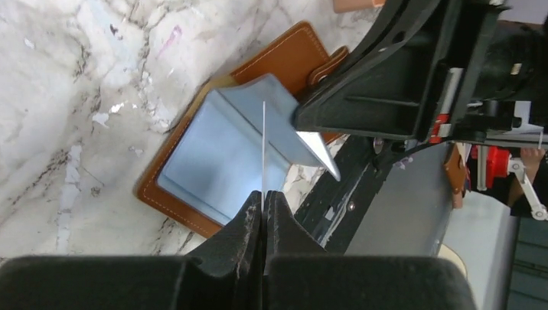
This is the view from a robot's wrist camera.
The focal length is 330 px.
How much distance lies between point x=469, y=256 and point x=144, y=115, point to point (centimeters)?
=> Roughly 258.7 centimeters in a straight line.
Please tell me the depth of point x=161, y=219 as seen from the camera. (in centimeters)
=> The depth is 20.9 centimeters.
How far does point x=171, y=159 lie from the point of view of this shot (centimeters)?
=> About 20.8 centimeters.
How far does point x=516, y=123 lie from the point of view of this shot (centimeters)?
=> Around 37.4 centimeters.
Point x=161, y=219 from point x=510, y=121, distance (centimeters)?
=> Estimated: 39.1 centimeters.
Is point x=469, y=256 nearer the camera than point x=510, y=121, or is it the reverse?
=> Looks like point x=510, y=121.
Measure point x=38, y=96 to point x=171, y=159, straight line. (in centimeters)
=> Close to 7.6 centimeters.
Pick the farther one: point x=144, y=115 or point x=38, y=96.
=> The farther one is point x=144, y=115.
